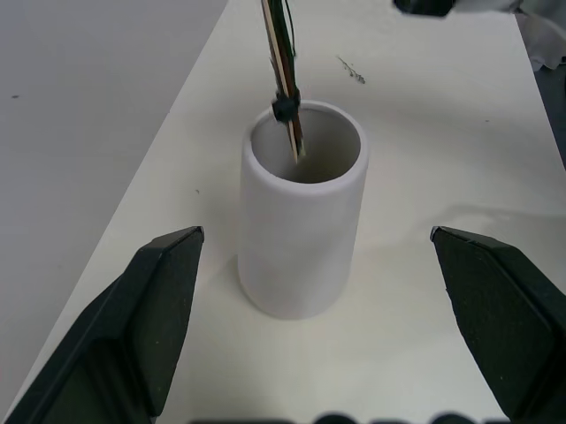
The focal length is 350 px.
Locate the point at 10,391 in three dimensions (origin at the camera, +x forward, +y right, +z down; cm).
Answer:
(22.6, -18.0, 11.8)

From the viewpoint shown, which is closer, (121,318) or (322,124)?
(121,318)

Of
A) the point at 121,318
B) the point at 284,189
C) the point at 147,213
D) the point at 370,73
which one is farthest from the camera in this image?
the point at 370,73

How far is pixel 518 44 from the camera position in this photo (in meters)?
0.44

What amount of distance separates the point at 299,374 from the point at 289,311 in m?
0.04

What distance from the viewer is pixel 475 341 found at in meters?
0.08

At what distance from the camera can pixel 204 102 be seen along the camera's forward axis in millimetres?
371

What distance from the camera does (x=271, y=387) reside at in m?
0.23

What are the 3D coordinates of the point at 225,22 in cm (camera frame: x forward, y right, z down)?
(45.2, -7.7, -25.1)

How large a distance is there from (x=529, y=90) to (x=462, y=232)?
15.73 inches

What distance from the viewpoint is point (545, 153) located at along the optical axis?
0.34m

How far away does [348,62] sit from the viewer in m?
0.41

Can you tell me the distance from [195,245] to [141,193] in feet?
0.77

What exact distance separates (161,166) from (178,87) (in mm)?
115

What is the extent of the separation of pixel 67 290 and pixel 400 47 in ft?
1.45

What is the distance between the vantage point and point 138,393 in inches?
2.57

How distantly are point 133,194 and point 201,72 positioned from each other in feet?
0.57

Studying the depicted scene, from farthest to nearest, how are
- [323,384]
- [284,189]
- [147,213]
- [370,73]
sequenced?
[370,73] > [147,213] > [323,384] > [284,189]

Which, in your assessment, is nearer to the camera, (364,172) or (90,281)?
(364,172)

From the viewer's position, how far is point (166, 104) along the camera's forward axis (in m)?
0.37

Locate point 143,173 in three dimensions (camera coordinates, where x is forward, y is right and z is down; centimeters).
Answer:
(31.8, -12.8, -3.7)

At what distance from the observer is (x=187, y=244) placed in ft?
0.29
